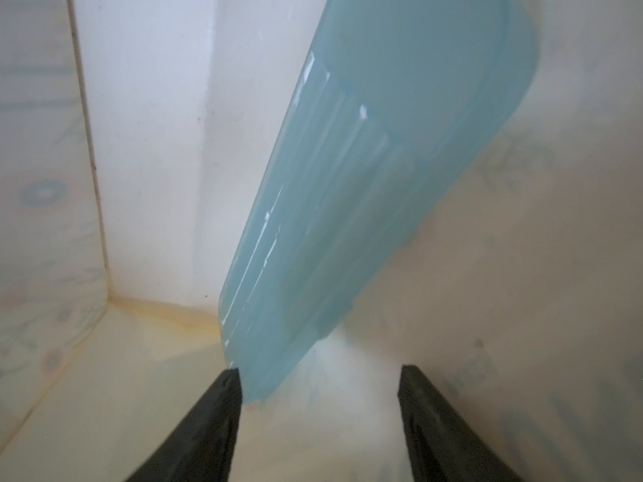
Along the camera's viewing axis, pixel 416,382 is 92 mm out.
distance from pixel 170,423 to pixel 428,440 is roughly 188 mm
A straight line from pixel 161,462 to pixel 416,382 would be 76 mm long.
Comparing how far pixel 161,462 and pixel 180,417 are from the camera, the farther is pixel 180,417.
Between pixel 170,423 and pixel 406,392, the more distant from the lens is pixel 170,423.
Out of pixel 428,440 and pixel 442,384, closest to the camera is pixel 428,440.
